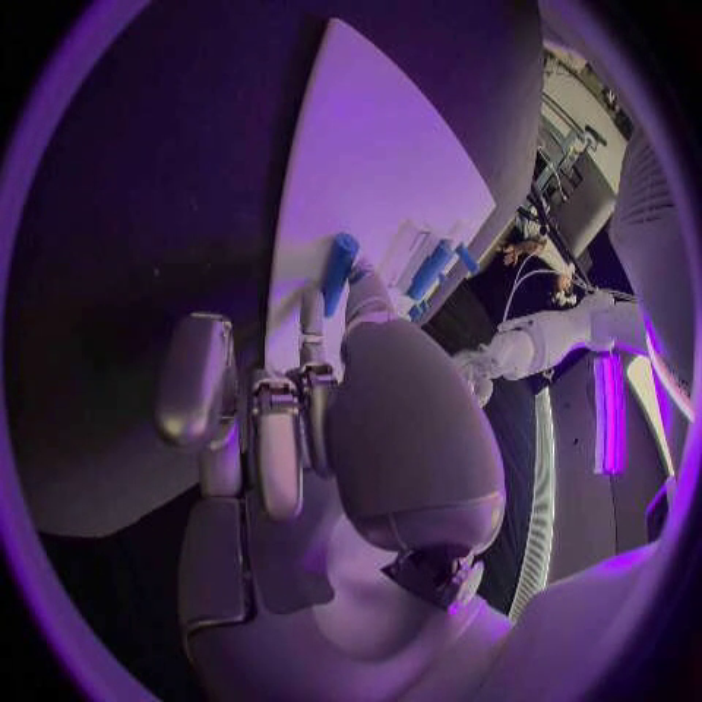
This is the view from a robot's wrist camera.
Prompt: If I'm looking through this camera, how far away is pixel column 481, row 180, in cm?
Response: Roughly 16.7 centimetres

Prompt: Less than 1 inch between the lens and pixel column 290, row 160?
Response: No

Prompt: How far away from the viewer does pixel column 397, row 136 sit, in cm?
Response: Roughly 7.9 centimetres

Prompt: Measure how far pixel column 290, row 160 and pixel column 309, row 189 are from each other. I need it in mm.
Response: Roughly 16 millimetres

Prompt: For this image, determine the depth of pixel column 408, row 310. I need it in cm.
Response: Roughly 33.9 centimetres

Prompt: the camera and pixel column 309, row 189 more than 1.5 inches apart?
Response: Yes

